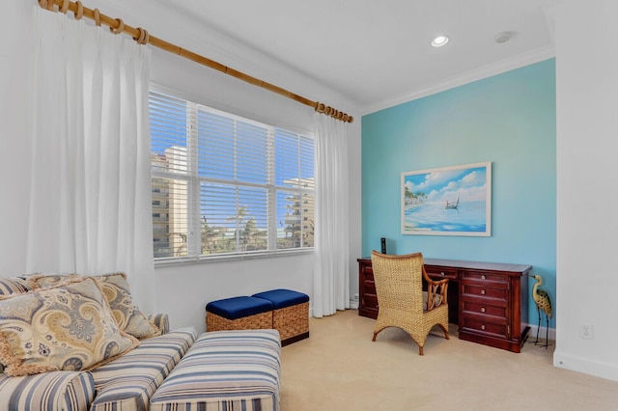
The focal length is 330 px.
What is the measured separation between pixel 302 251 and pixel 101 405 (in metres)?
2.81

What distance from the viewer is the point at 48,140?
2.05m

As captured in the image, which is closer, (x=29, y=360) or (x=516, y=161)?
(x=29, y=360)

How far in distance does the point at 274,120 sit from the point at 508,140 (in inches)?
98.7

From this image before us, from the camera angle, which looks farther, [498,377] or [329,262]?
[329,262]

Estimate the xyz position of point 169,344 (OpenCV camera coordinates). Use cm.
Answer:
(-79, 79, 187)

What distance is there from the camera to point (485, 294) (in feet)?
10.1

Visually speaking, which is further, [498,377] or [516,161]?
[516,161]

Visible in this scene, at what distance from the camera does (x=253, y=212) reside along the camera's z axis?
354 centimetres

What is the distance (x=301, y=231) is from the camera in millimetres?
4090

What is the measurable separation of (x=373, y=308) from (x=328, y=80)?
2.78 m

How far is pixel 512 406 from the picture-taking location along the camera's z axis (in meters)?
2.03

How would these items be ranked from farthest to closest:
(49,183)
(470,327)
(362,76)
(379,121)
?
(379,121) → (362,76) → (470,327) → (49,183)

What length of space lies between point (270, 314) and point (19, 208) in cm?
197

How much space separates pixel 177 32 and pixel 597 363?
4.17 meters

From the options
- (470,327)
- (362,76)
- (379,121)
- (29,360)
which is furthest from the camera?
(379,121)

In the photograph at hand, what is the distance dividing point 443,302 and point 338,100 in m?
2.80

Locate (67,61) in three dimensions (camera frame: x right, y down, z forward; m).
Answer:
(-1.56, -0.93, 2.14)

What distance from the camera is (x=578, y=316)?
252cm

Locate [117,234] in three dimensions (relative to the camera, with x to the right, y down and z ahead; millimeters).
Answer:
(-1355, 208, 2338)

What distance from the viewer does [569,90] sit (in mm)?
2578

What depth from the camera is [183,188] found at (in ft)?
9.70

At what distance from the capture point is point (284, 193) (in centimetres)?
388
